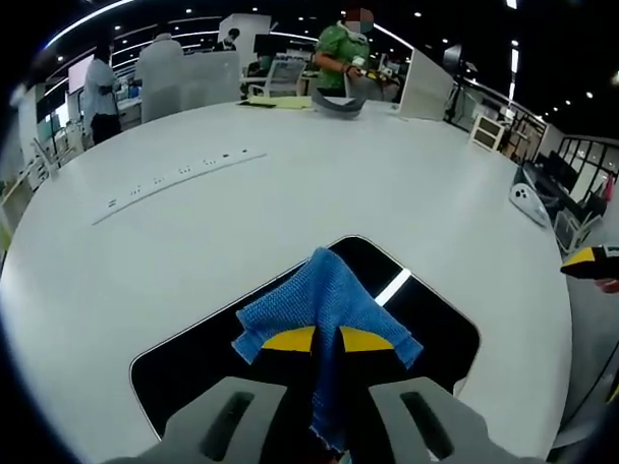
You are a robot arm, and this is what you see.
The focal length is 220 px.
From where the picture was taken, the big white round table at (409, 198) is about 0.27 meters away.
The camera depth at the blue cleaning cloth at (325, 303) is 0.12 meters.
Point (239, 344) appears at a camera distance of 0.11 meters.
The difference in camera distance, point (468, 185) minus point (437, 296), is 0.20 meters.
Seen from the camera, point (366, 175) lies at a depth of 0.31 meters.
